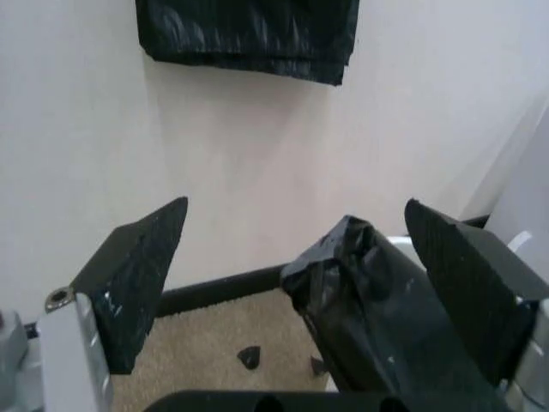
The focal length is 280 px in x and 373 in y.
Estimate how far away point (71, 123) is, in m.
0.384
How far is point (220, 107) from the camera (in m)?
0.459
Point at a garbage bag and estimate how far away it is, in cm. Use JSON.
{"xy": [300, 39], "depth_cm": 39.2}
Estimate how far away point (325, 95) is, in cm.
52.8
